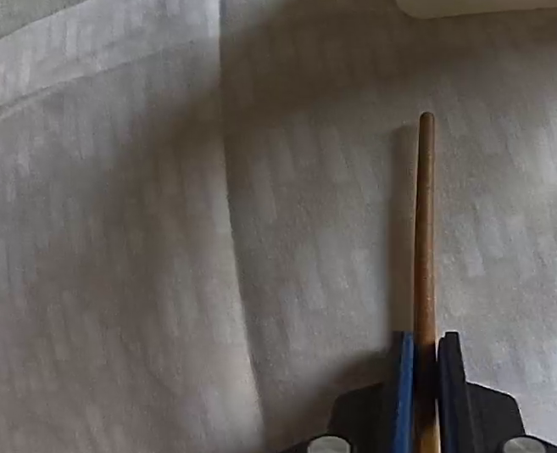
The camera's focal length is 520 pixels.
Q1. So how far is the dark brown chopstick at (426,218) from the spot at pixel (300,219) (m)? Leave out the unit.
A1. 0.034

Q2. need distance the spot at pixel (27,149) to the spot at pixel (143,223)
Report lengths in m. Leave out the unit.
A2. 0.057

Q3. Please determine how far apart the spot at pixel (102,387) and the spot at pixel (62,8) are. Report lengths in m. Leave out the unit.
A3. 0.134

